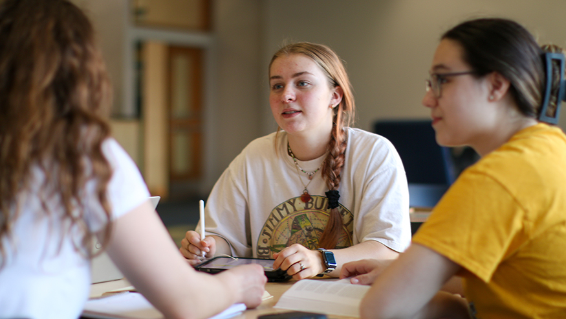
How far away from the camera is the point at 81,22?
83cm

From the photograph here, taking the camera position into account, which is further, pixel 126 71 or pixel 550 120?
pixel 126 71

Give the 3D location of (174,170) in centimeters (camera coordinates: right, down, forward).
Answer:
(-174, 17, 796)

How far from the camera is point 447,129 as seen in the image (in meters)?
1.02

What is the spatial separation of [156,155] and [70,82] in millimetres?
6864

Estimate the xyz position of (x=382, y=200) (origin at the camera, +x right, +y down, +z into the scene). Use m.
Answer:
(0.32, 0.13, 1.57)

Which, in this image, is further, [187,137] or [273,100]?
[187,137]

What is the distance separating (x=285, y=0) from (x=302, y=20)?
18.0 inches

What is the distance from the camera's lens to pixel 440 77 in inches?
39.7

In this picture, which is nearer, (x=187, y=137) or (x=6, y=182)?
(x=6, y=182)

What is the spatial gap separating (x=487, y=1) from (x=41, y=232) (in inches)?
189

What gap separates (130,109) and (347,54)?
10.9ft

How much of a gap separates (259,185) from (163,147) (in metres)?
6.04

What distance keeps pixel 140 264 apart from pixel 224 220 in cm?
95

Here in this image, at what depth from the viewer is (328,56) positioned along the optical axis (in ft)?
5.86

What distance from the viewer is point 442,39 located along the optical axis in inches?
41.3

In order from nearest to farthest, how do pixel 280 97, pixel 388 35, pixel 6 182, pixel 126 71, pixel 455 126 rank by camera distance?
pixel 6 182 < pixel 455 126 < pixel 280 97 < pixel 388 35 < pixel 126 71

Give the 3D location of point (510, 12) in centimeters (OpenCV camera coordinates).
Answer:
(207, -133, 450)

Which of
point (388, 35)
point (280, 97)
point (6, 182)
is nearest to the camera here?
point (6, 182)

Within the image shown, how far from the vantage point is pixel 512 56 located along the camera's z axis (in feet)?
3.05

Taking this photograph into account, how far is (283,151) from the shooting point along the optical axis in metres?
1.82

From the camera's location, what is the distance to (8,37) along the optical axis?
0.78m

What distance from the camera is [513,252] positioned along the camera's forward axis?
2.92 ft
